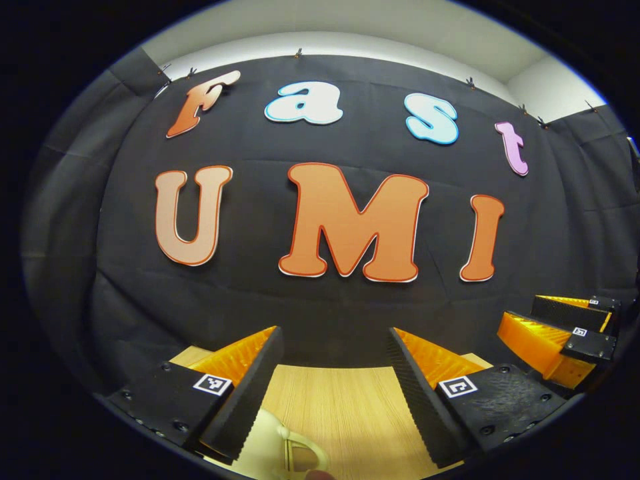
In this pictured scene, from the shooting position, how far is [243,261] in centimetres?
53.5

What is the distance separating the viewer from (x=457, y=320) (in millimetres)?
525

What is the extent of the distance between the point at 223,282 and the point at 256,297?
10.4cm

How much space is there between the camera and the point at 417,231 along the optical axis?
50.8cm

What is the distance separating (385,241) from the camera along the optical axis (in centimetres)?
50.8

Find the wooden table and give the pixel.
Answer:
(339, 407)

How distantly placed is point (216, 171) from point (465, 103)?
858mm

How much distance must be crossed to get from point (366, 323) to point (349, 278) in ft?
0.545

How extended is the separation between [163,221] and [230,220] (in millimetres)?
243

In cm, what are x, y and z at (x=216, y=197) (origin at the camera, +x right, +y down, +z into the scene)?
(-27.8, -13.0, 51.3)

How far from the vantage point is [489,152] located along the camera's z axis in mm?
478

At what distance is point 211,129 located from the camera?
0.496 meters

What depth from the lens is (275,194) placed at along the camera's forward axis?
51.6cm

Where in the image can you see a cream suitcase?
(274, 451)

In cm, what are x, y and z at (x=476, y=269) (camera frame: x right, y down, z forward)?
(44.6, 9.3, 48.7)

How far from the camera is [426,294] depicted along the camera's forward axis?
52.9 centimetres
